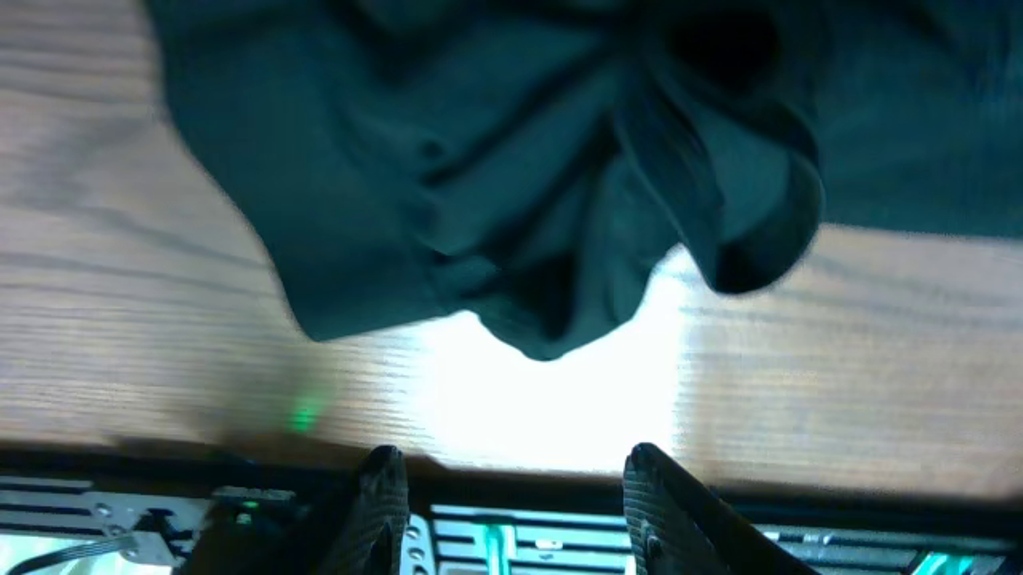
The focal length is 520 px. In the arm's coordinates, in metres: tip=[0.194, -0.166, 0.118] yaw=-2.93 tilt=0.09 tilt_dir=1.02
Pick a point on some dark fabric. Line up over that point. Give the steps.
Dark fabric: pixel (470, 152)
Spot straight below the gripper: (534, 216)
Error right in the image: about -0.024 m
Error up in the image: about 0.025 m
Image right, in the arm's axes = (cos(yaw), sin(yaw)) = (cos(-2.93), sin(-2.93)) = (-0.978, -0.210)
Image up, in the arm's axes = (-sin(yaw), cos(yaw)) = (0.210, -0.978)
Move = error right * image right + error up * image up = -0.024 * (-0.978, -0.210) + 0.025 * (0.210, -0.978) = (0.029, -0.019) m
Goal = tip + move = (0.194, -0.166) + (0.029, -0.019) = (0.223, -0.185) m
Length of the move = sqrt(0.029^2 + (-0.019)^2) = 0.035 m
Lined up already (within 0.02 m)? 0.035 >= 0.02, so no
